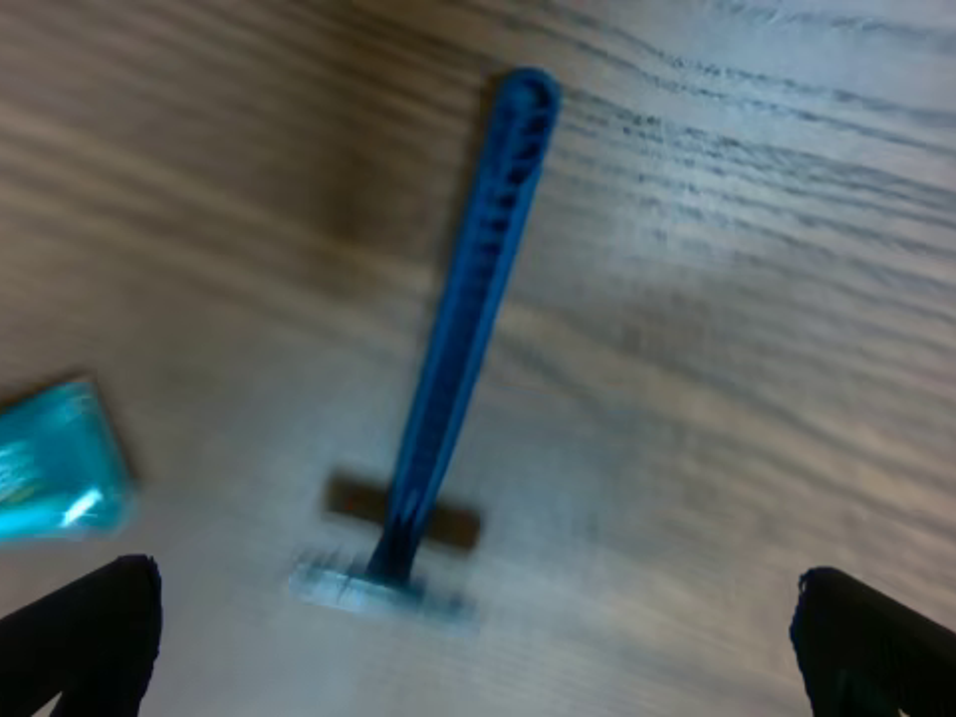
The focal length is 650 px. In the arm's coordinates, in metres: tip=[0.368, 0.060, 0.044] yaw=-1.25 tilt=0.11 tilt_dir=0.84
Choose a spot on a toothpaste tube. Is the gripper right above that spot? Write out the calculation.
Toothpaste tube: pixel (8, 477)
Where the gripper would land: (490, 435)
Offset right in the image ≈ -0.106 m
Offset up in the image ≈ -0.009 m
Image right, in the arm's axes = (cos(yaw), sin(yaw)) = (cos(-1.25), sin(-1.25)) = (0.315, -0.949)
Image up, in the arm's axes = (-sin(yaw), cos(yaw)) = (0.949, 0.315)
Move = offset right × image right + offset up × image up = -0.106 × (0.315, -0.949) + (-0.009) × (0.949, 0.315) = (-0.042, 0.098) m
Target = tip + move = (0.368, 0.060) + (-0.042, 0.098) = (0.326, 0.158) m
Distance to move = √((-0.042)² + 0.098²) = 0.107 m
Lined up (within 0.02 m)? 0.107 ≥ 0.02, so no
